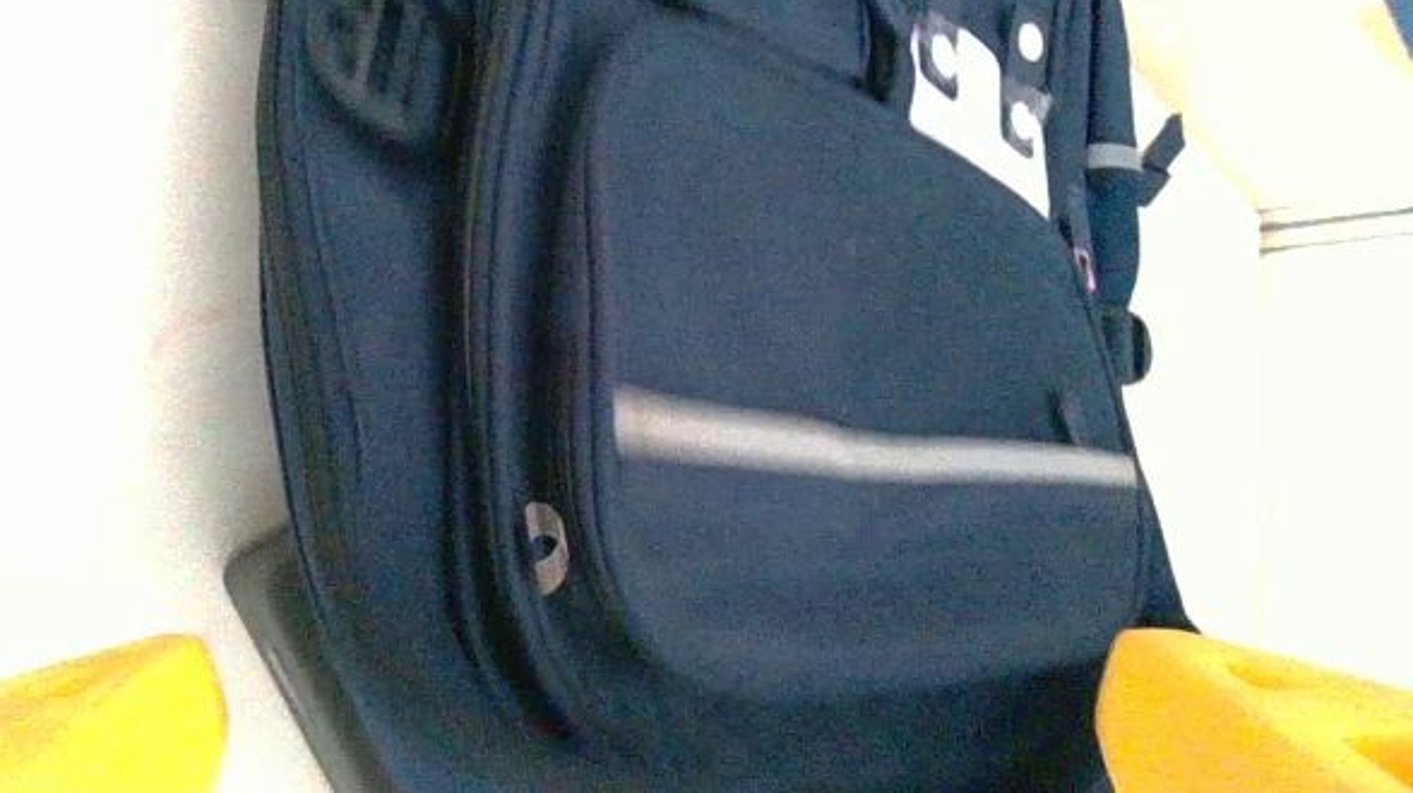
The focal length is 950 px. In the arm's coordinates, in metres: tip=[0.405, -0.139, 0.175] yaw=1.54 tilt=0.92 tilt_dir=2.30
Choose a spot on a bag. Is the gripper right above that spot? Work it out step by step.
Bag: pixel (705, 176)
Spot straight below the gripper: (173, 563)
Gap right in the image: about 0.085 m
Gap up in the image: about 0.086 m
Image right, in the arm's axes = (cos(yaw), sin(yaw)) = (cos(1.54), sin(1.54)) = (0.031, 1.000)
Image up, in the arm's axes = (-sin(yaw), cos(yaw)) = (-1.000, 0.031)
Move = gap right * image right + gap up * image up = 0.085 * (0.031, 1.000) + 0.086 * (-1.000, 0.031) = (-0.083, 0.088) m
Goal = tip + move = (0.405, -0.139) + (-0.083, 0.088) = (0.322, -0.051) m
Distance to move = sqrt((-0.083)^2 + 0.088^2) = 0.121 m
Lined up (within 0.02 m)? 0.121 >= 0.02, so no
